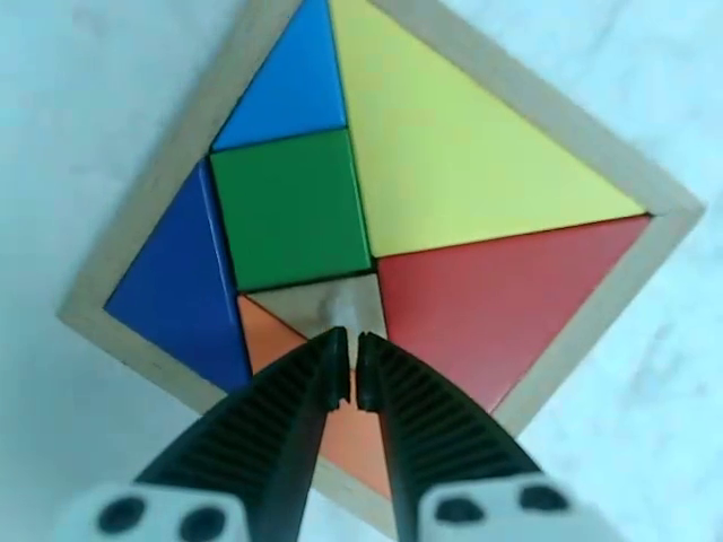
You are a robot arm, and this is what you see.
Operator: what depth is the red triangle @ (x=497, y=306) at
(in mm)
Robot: Depth: 135 millimetres.
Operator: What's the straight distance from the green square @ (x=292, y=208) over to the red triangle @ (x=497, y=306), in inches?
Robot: Just about 2.3 inches.
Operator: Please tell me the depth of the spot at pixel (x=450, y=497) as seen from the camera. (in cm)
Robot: 7.5 centimetres from the camera.
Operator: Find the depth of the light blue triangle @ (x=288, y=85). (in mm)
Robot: 124 millimetres or so.
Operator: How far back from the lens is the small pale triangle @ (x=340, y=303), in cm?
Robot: Approximately 13.6 centimetres.
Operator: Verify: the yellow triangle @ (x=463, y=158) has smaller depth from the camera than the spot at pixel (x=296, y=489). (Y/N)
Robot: N
